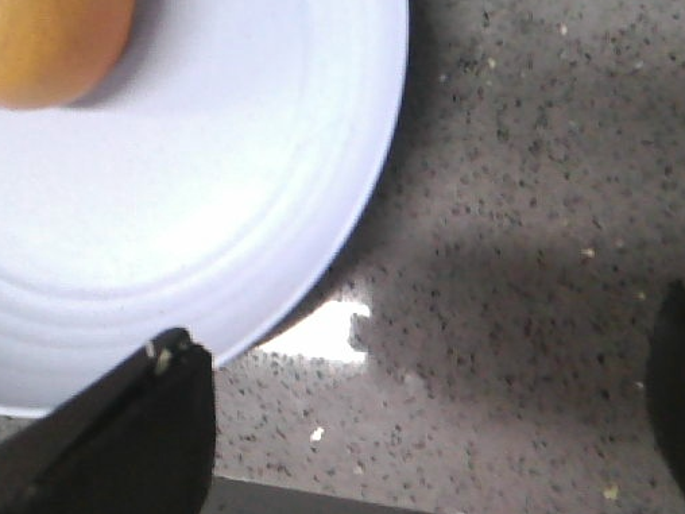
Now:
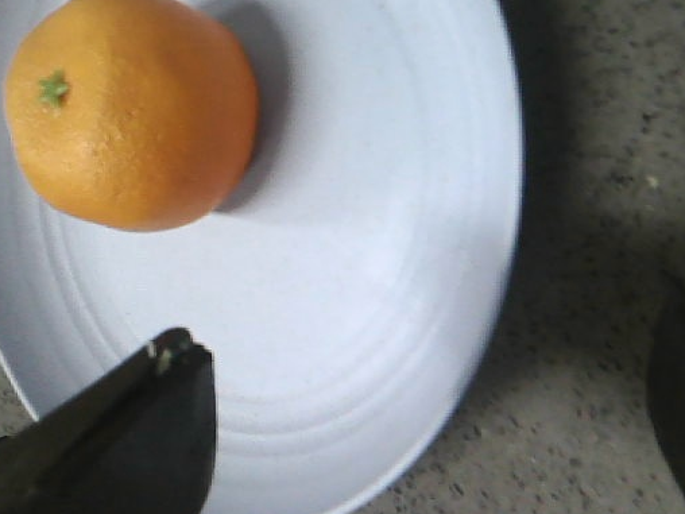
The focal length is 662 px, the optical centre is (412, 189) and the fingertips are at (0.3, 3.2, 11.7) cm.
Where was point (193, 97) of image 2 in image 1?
out of view
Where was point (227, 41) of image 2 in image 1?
out of view
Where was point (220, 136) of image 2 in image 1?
[111, 6]
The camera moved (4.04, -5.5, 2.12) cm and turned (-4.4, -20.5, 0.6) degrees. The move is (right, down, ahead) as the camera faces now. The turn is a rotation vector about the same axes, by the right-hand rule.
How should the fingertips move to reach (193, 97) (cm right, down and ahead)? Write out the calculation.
Match in image 1: out of view, so can't triangulate
Estimated depth ≈ 18.5 cm
Right of the camera = (x − centre x) × depth ÷ focal length = (193 − 412) × 18.5 ÷ 662 = -6.1 cm
Down from the camera = (y − centre y) × depth ÷ focal length = (97 − 189) × 18.5 ÷ 662 = -2.6 cm
From the fingertips = (right, down, depth) − fingertips = (-6.1, -2.6, 18.5) − (0.3, 3.2, 11.7) = (-6.4, -5.8, 6.8) cm
Is that point where the fingertips would close? no
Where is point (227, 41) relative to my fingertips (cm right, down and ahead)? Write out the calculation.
Match in image 1: out of view, so can't triangulate
Estimated depth ≈ 20.4 cm
Right of the camera = (x − centre x) × depth ÷ focal length = (227 − 412) × 20.4 ÷ 662 = -5.7 cm
Down from the camera = (y − centre y) × depth ÷ focal length = (41 − 189) × 20.4 ÷ 662 = -4.6 cm
From the fingertips = (right, down, depth) − fingertips = (-5.7, -4.6, 20.4) − (0.3, 3.2, 11.7) = (-6.0, -7.8, 8.7) cm
Is that point where the fingertips would close? no
